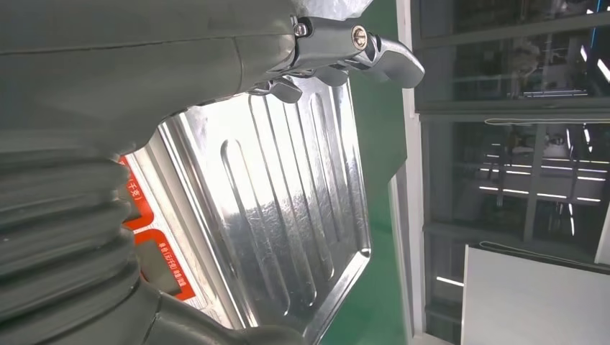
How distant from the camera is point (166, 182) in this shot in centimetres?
18.9

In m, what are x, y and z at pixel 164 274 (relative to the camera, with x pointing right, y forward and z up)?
(-0.095, 0.205, -0.066)

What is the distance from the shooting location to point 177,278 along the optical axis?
0.209 m

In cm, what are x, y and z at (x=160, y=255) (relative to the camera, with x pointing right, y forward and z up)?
(-9.5, 19.9, -5.2)

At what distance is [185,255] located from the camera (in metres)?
0.207

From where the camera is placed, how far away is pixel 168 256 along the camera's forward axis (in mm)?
202

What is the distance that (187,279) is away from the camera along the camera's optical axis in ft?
0.699

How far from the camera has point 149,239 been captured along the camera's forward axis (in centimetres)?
19.3

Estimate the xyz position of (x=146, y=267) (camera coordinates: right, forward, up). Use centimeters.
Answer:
(-10.3, 19.8, -5.9)

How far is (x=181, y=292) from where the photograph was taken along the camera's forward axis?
21.4cm

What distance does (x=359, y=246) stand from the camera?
42.4 centimetres

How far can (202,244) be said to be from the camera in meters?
0.213
